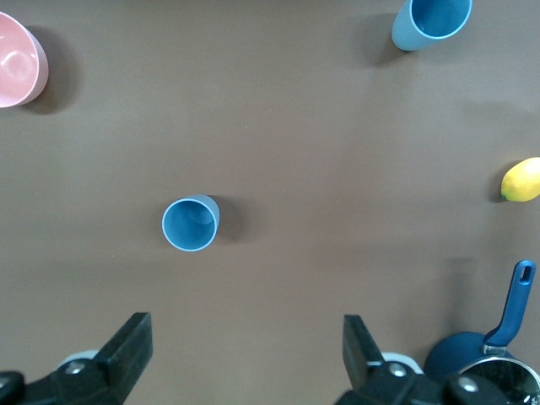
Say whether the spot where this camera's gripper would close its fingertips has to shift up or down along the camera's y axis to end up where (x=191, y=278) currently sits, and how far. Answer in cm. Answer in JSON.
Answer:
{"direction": "down", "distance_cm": 7.6}

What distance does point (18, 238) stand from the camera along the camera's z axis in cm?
58.6

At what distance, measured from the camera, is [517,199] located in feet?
1.729

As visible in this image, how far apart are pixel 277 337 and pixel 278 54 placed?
0.502 meters

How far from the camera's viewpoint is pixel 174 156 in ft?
1.820

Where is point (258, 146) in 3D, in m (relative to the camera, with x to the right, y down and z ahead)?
(-0.023, -0.096, 0.549)

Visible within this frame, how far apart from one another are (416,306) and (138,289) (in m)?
0.514

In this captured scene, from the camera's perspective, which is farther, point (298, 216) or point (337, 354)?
point (337, 354)

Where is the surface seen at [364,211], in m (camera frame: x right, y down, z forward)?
(0.161, 0.013, 0.567)

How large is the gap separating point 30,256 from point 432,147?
738mm

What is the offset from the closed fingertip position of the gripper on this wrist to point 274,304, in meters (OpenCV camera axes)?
(0.015, 0.125, 0.439)

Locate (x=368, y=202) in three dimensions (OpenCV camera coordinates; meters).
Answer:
(0.166, -0.002, 0.565)

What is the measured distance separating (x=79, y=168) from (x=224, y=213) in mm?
261

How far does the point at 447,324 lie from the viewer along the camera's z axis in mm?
606

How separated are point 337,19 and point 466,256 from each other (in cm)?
46.1

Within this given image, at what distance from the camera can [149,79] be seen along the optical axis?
532 millimetres

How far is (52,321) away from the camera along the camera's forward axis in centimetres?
61.5

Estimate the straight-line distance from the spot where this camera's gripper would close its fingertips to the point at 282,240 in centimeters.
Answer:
41.6

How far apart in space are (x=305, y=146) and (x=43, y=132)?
0.446 meters

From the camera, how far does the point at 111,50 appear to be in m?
0.524

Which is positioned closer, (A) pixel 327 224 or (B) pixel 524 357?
(A) pixel 327 224

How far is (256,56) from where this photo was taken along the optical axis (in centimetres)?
52.3

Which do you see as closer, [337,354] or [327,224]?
[327,224]

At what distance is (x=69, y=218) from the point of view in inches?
22.74

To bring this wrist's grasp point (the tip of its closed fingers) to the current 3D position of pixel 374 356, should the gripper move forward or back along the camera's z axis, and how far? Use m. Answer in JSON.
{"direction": "back", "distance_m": 0.049}
